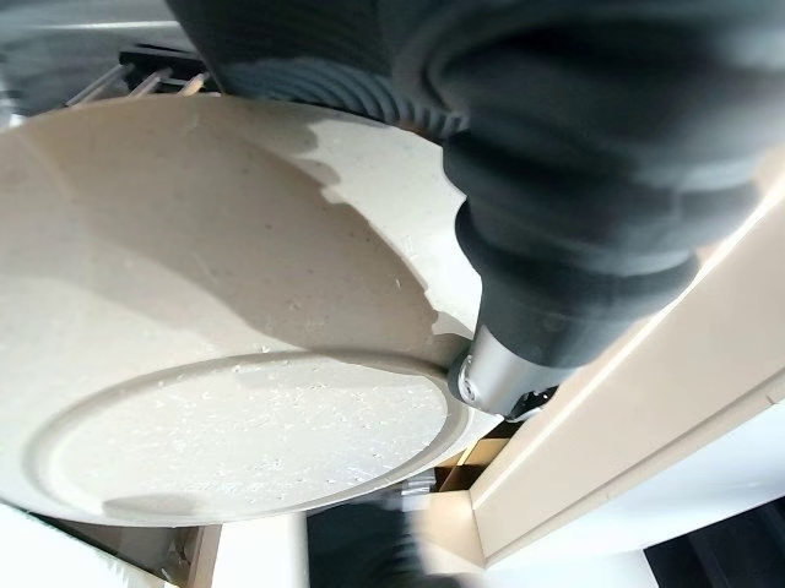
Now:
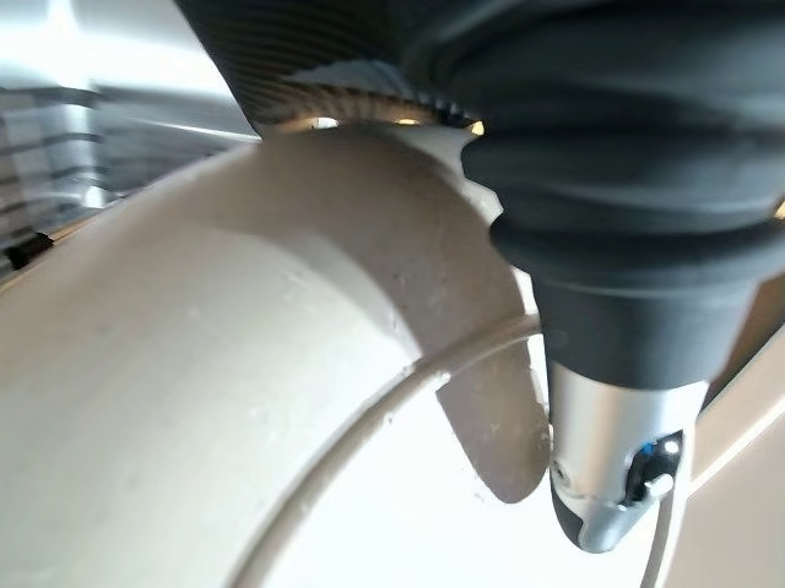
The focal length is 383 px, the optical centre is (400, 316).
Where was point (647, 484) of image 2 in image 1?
moved
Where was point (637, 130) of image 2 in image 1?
on the gripper
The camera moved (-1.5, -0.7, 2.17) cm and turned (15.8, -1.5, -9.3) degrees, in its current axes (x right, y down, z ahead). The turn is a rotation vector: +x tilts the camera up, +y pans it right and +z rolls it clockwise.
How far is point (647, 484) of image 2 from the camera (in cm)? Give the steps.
Match in image 1: it moved, so can't triangulate
Depth by eye: about 7.5 cm
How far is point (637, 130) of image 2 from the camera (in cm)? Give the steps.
Match in image 1: it moves with the camera, so can't triangulate
Depth by eye: about 4.8 cm
